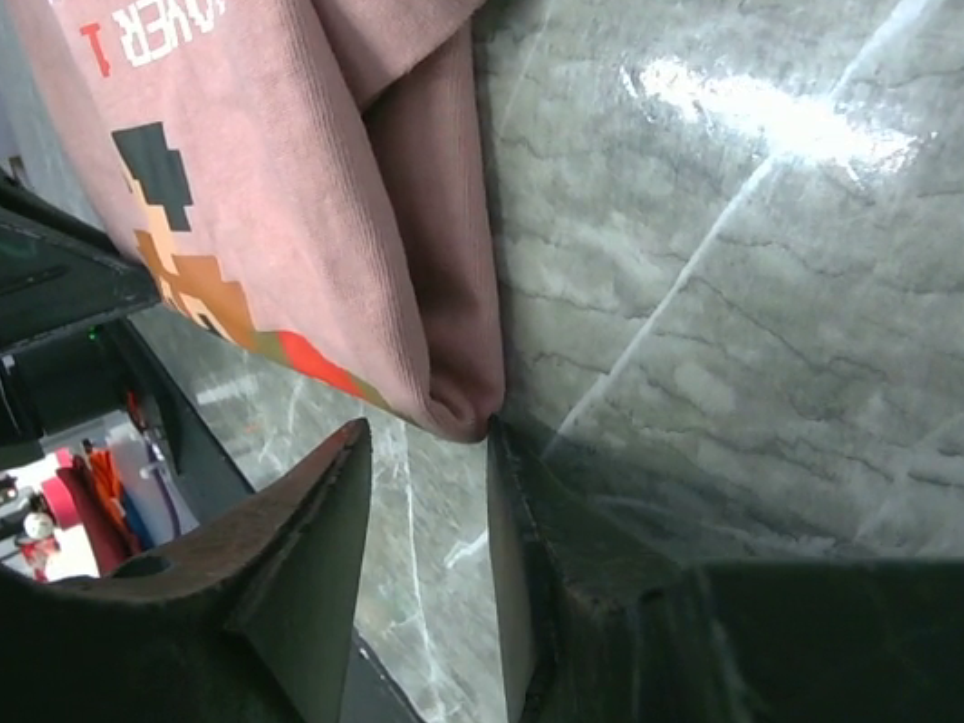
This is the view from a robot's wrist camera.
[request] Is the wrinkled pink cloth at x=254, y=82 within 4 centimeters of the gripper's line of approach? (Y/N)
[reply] N
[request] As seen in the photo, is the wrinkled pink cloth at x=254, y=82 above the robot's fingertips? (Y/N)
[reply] Y
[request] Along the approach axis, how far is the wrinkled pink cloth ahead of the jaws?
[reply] 2.8 centimeters
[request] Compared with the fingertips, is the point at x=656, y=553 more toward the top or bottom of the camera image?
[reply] bottom
